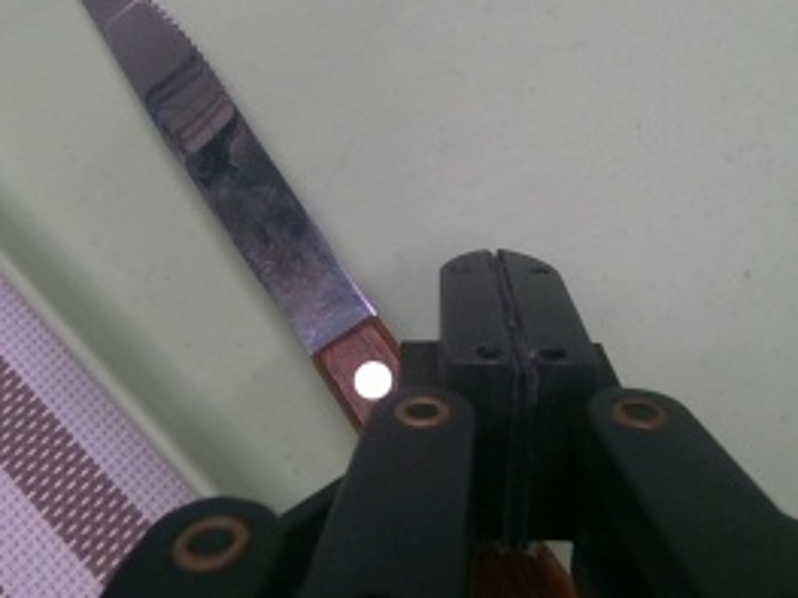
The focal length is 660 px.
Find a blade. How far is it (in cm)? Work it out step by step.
Location: (213, 141)
Endpoints: (183, 163), (243, 122)
Size in the image = √((243 − 183)² + (163 − 122)²) = 73 px
Real size ≈ 1.4 cm
Depth = focal length × real size / size in the image = 660 × 1.4 / 73 = 12.7 cm
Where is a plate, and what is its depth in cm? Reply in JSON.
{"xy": [717, 101], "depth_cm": 13.3}
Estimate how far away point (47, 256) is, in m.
0.120
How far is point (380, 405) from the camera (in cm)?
7.3
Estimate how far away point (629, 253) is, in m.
0.122
